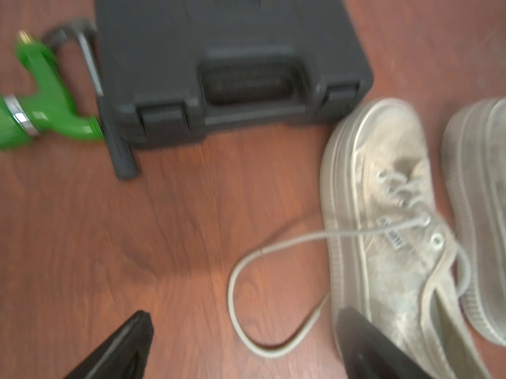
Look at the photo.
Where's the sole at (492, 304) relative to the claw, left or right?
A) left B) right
B)

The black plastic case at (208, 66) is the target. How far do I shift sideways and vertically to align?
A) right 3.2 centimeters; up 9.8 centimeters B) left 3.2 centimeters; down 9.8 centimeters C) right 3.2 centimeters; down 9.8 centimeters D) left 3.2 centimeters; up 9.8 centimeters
D)

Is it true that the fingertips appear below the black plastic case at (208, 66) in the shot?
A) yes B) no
A)

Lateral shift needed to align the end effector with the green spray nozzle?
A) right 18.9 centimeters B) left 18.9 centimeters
B)

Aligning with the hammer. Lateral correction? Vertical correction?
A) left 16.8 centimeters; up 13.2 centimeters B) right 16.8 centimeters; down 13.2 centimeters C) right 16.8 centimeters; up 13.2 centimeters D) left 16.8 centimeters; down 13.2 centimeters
A)

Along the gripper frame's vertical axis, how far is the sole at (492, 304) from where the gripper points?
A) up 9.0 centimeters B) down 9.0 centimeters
B)

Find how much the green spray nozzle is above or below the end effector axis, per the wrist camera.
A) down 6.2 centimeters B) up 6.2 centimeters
B)

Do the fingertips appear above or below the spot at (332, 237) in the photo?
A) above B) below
B)

